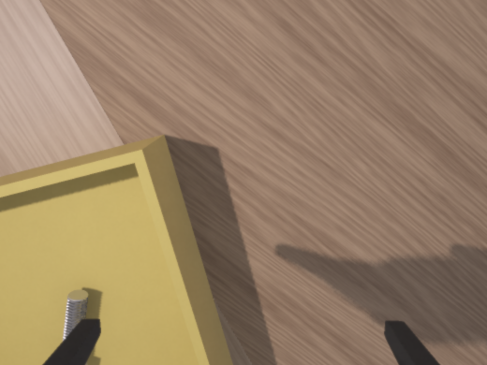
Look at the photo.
You're looking through the wrist camera. How would you move to aim straight at the surface at <431, 121>? Round it. Answer: 4 in right, 2 in up
The bin at <50, 251> is on the left or the right of the end effector? Answer: left
How far are the pincers' tips from the surface at <70, 260>? Round it. Answer: 6 in
How far should I advance the hand so its fingertips are level with the bin at <50, 251>? Round it. Answer: 4 in
